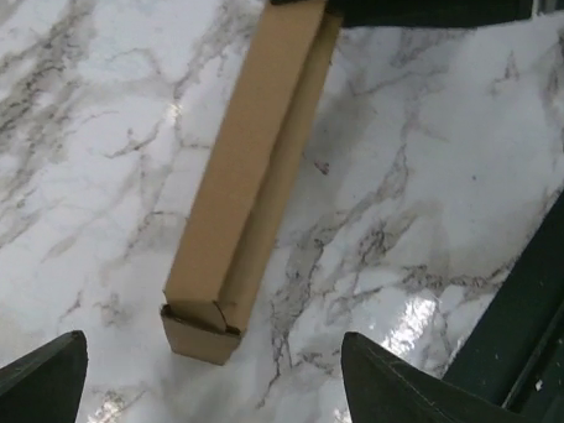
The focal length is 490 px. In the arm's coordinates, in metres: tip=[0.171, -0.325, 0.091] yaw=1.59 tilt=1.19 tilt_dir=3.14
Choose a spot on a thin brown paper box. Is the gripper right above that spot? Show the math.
Thin brown paper box: pixel (228, 238)
Where the gripper would land: (212, 350)
Offset right in the image ≈ 0.005 m
Offset up in the image ≈ 0.028 m
Image right, in the arm's axes = (cos(yaw), sin(yaw)) = (cos(1.59), sin(1.59)) = (-0.019, 1.000)
Image up, in the arm's axes = (-sin(yaw), cos(yaw)) = (-1.000, -0.019)
Move = offset right · image right + offset up · image up = 0.005 · (-0.019, 1.000) + 0.028 · (-1.000, -0.019) = (-0.028, 0.004) m
Goal = tip + move = (0.171, -0.325) + (-0.028, 0.004) = (0.143, -0.321) m
Length of the move = √((-0.028)² + 0.004²) = 0.028 m
Lined up (within 0.02 m)? 0.028 ≥ 0.02, so no
